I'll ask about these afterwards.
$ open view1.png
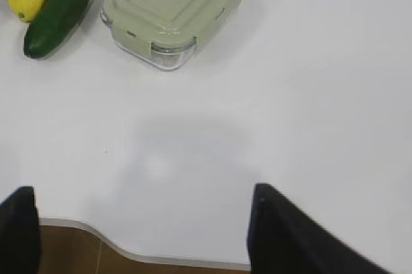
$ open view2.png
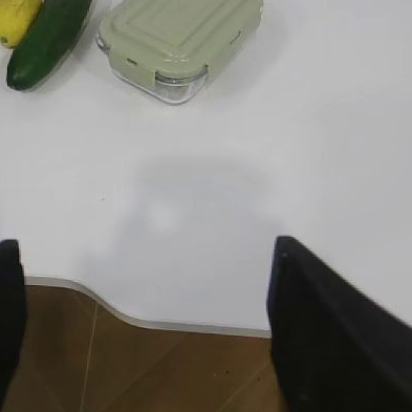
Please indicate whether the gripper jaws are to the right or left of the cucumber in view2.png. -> right
